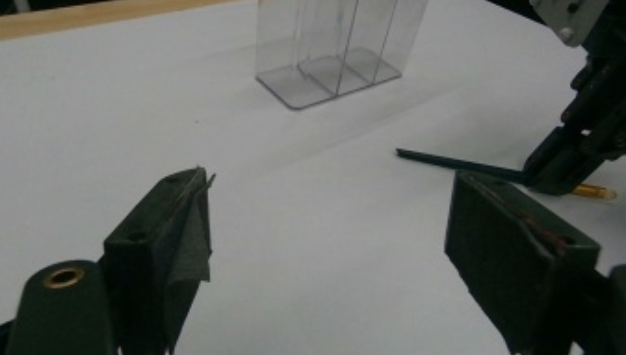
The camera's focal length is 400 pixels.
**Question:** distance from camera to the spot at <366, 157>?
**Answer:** roughly 28.4cm

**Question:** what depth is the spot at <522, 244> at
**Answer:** roughly 7.6cm

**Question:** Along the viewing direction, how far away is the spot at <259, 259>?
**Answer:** roughly 20.9cm

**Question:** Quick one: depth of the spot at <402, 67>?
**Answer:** roughly 36.2cm

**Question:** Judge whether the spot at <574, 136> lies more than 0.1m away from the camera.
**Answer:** yes

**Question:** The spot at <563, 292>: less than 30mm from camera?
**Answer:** no

